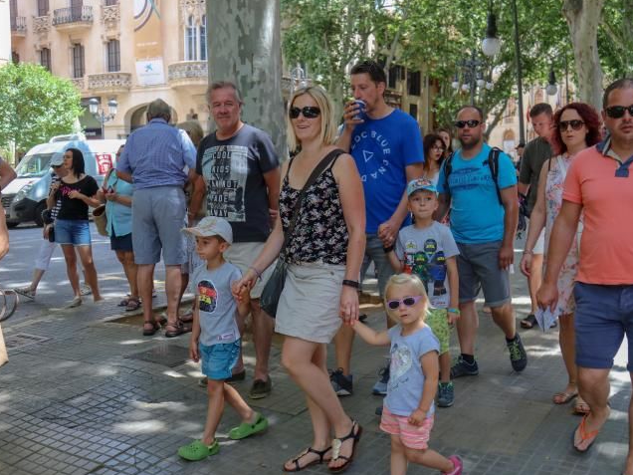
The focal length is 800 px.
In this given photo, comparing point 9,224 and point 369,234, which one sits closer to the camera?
point 369,234

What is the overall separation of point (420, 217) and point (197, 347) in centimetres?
156

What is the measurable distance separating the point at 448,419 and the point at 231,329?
1433 mm

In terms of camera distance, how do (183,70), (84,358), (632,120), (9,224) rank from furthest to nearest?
(183,70) → (9,224) → (84,358) → (632,120)

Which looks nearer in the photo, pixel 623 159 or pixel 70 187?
pixel 623 159

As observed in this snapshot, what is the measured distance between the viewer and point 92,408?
4.93 m

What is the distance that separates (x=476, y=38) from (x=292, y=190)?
30.3 m

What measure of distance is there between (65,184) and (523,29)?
26789 mm

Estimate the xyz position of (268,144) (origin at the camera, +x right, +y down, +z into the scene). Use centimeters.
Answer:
(-31, -60, 519)

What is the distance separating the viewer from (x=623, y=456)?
409 cm

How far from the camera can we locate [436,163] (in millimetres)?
7219

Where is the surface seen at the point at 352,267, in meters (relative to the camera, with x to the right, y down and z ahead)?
(0.18, 0.14, 3.83)

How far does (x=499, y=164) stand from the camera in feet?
17.3

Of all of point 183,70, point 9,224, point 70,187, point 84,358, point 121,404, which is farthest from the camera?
point 183,70

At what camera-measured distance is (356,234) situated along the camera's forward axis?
385 cm

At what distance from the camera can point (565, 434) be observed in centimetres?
442

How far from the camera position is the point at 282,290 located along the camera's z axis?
427 centimetres

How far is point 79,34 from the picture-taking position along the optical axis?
4512 cm

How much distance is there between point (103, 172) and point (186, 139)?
14.6 m

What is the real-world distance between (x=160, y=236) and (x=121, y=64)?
128 feet

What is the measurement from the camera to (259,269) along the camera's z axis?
3982 millimetres

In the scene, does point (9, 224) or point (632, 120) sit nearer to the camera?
point (632, 120)

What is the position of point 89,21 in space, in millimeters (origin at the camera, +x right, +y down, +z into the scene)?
(-12436, -11805, 44181)
